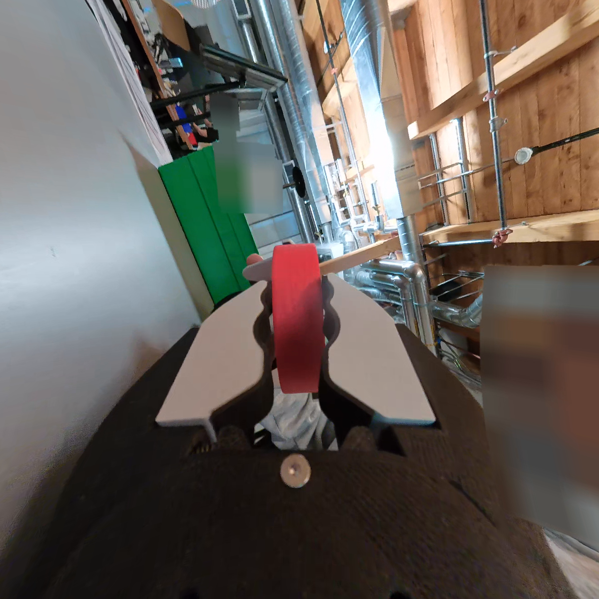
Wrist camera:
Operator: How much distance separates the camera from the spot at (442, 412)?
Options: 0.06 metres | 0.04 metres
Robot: 0.06 metres
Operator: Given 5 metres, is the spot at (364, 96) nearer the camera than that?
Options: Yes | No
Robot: Yes
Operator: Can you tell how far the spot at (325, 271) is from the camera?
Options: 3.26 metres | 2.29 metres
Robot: 3.26 metres
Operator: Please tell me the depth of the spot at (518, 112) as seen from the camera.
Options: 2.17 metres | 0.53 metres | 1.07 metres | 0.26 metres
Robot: 2.17 metres
